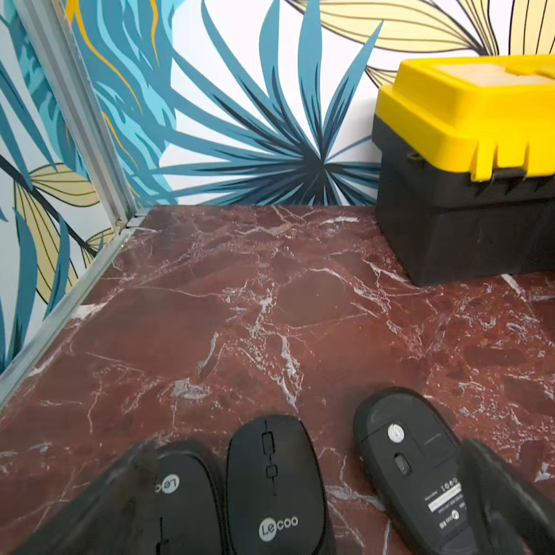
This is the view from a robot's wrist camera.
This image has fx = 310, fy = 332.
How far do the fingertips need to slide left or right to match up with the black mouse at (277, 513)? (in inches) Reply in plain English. In the left-right direction, the black mouse at (277, 513) is displaced from the claw by 0.6 inches left.
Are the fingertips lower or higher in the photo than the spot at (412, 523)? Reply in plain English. In the photo, the fingertips appear higher than the spot at (412, 523).
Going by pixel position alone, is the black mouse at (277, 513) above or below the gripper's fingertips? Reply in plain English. In the picture, the black mouse at (277, 513) is below the gripper's fingertips.
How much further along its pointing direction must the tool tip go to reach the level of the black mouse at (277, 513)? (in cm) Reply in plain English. Measured along the approach axis, the fingertips are short of the black mouse at (277, 513) by 3.4 centimetres.
